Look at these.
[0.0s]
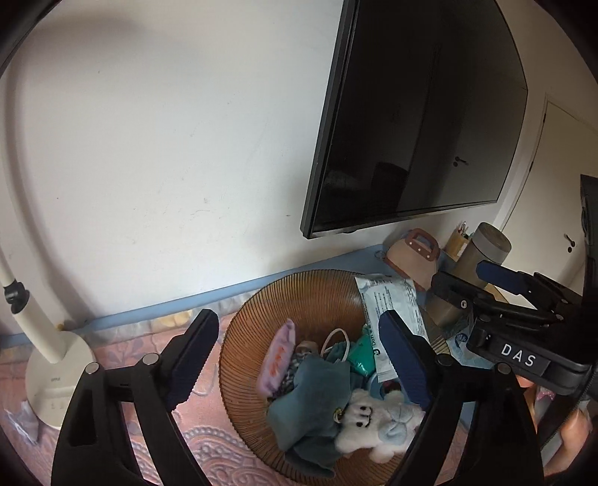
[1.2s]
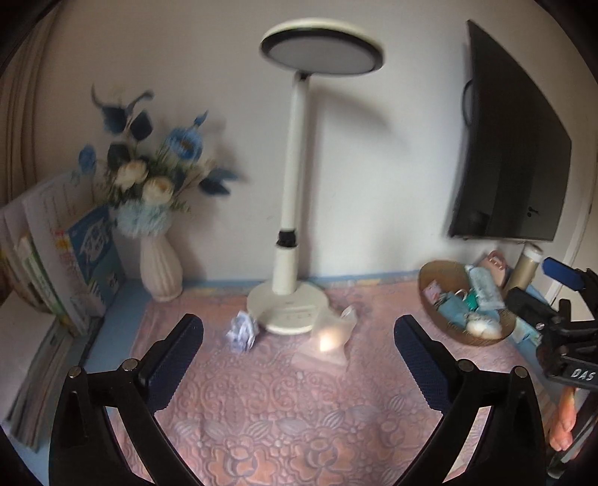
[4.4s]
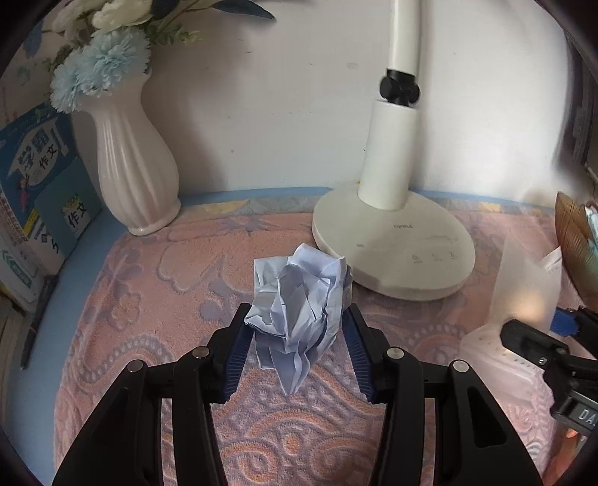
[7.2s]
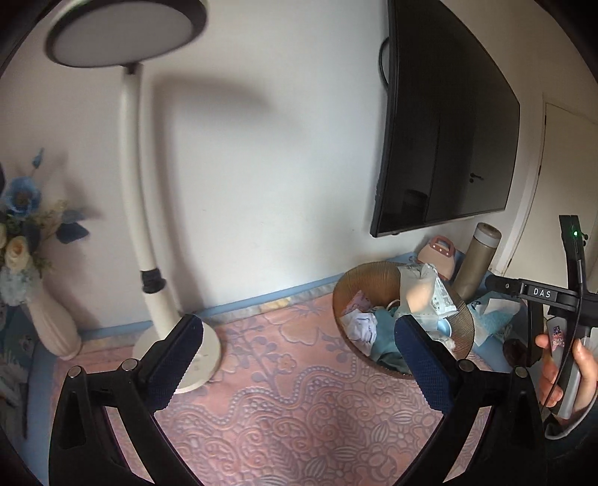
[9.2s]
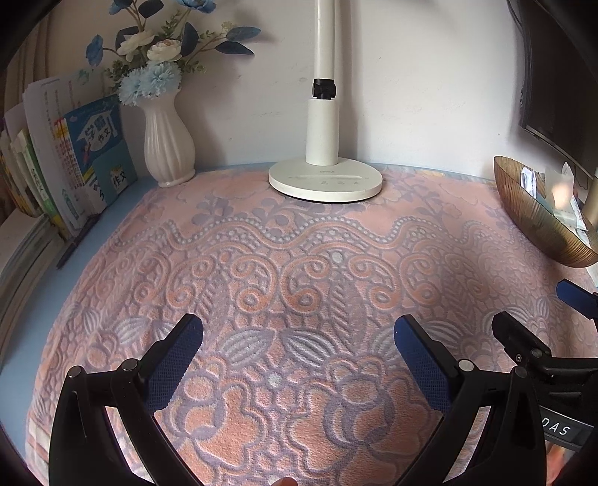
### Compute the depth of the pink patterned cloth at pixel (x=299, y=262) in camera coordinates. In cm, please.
19.5

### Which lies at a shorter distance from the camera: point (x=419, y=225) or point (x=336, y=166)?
point (x=419, y=225)

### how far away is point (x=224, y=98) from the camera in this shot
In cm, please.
31.7

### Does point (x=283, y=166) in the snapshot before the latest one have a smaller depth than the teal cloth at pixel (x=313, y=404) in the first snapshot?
no

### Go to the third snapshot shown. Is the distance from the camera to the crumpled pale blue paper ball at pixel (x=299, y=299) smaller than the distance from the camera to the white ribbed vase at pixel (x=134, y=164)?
yes

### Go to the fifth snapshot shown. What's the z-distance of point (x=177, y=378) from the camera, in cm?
7.3

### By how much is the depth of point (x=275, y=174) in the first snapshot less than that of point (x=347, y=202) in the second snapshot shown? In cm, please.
18.6

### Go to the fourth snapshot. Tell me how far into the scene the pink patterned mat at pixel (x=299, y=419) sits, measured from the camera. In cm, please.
24.7

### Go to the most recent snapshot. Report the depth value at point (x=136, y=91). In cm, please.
21.0

